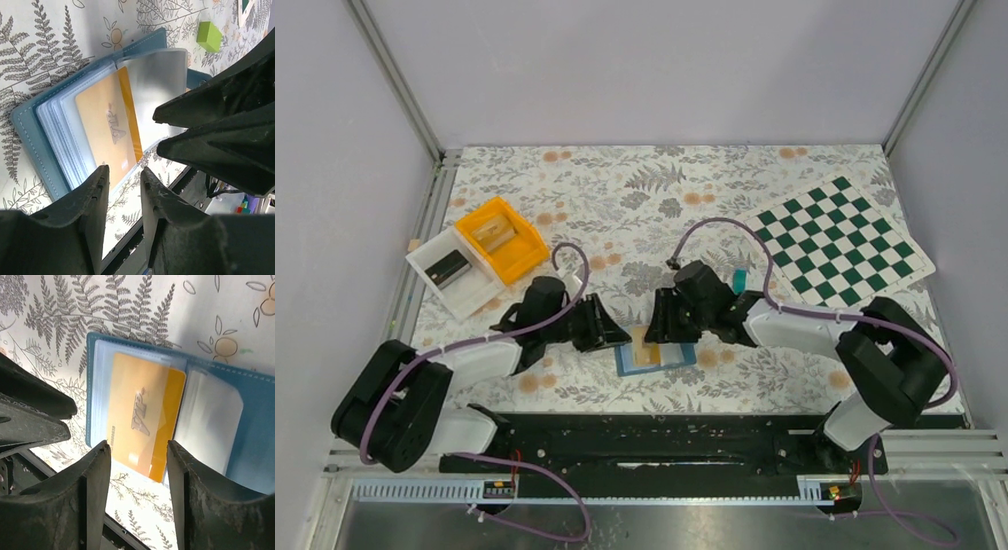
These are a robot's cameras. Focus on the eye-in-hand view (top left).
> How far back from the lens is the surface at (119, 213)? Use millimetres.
Approx. 244 millimetres
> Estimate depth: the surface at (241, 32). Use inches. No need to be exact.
Approx. 18 inches
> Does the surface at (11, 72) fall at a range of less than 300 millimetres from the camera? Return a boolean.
True
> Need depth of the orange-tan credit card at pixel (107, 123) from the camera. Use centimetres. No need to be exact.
Approx. 17 centimetres
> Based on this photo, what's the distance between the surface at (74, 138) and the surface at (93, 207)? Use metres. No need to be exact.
Approx. 0.08 metres
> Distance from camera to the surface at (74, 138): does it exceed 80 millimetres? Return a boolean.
True
